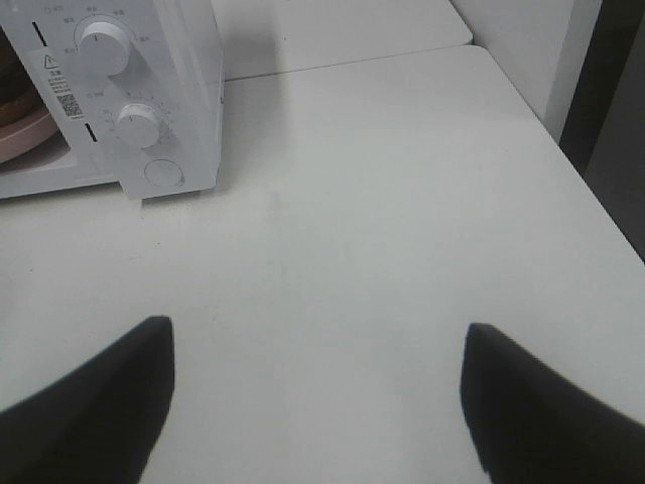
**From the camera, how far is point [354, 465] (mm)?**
Around 337 mm.

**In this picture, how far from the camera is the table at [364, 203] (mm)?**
Around 502 mm.

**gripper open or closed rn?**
Open, fingers apart.

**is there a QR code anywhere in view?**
Yes, there's one on the light grey panel at the upper left.

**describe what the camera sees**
A mostly bare white surface with a light grey panel with two round knobs at the upper left, part of a pinkish-brown rounded object beside it, and two dark gripper fingers at the bottom.

